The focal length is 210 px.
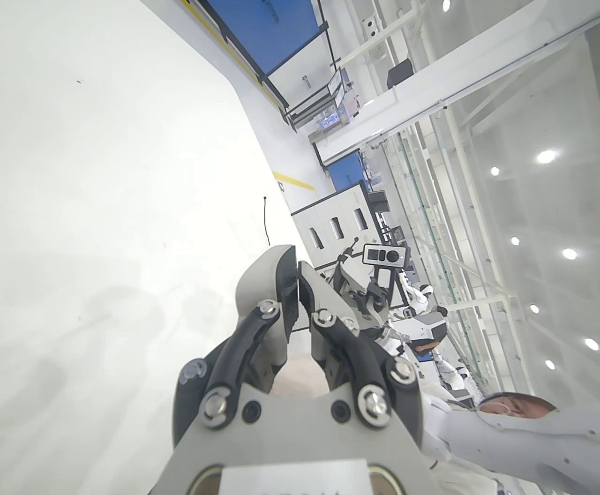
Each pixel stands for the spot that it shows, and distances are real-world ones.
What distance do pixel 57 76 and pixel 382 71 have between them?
4.59m

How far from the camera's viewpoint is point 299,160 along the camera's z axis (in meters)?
2.45

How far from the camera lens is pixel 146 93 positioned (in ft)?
0.90

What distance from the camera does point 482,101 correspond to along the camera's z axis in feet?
9.51

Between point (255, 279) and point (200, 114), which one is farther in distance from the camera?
point (200, 114)

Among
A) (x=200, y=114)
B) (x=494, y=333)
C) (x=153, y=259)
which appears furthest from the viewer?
(x=494, y=333)

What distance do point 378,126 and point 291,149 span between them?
1248 mm

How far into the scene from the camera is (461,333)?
4.18 meters

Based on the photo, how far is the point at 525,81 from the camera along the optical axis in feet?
8.00

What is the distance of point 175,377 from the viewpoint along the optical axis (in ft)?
0.65

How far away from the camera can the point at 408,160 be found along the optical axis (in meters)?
3.82

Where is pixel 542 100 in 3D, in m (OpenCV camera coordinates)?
(2.779, -1.739, 2.353)

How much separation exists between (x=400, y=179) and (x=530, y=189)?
171.8 centimetres

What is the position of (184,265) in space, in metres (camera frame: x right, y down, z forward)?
(-0.130, 0.013, 0.245)

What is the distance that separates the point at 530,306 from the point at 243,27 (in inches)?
204.51

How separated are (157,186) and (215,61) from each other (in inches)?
75.94

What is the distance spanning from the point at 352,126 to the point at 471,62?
126.5cm

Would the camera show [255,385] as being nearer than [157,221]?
Yes

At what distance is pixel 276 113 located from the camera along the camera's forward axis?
2.34 meters

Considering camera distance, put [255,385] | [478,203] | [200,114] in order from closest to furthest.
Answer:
[255,385] < [200,114] < [478,203]

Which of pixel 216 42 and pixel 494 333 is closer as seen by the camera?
pixel 216 42

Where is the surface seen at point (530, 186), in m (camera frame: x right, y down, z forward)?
(3.098, -0.900, 2.752)

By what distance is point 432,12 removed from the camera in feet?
9.62
